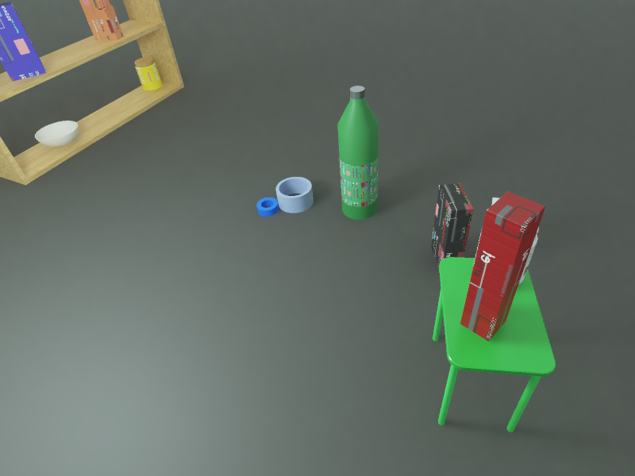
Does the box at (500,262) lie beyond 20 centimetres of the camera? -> yes
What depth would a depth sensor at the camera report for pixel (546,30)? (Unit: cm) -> 190.4 centimetres
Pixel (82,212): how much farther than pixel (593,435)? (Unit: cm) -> 53.0 centimetres
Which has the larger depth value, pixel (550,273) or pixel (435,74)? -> pixel (435,74)
